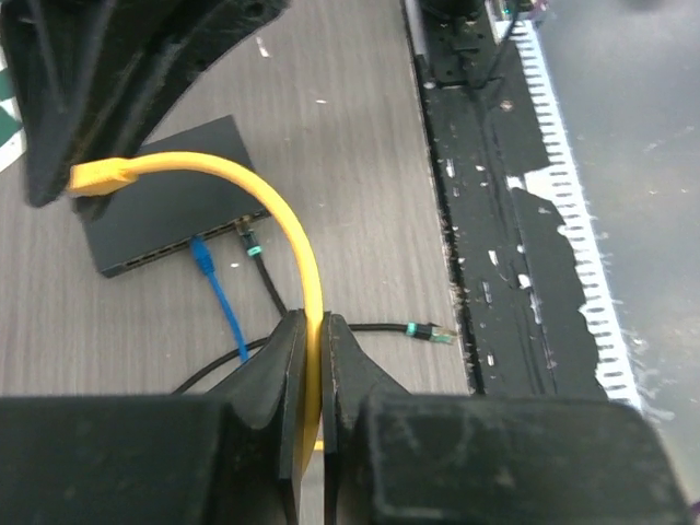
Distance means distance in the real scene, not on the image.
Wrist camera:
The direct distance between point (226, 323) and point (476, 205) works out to 25 centimeters.
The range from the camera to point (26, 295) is 40 centimeters.
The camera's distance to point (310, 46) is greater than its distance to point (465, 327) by 7 centimeters.
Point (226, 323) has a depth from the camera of 41 centimeters.
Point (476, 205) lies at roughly 45 centimeters from the camera.
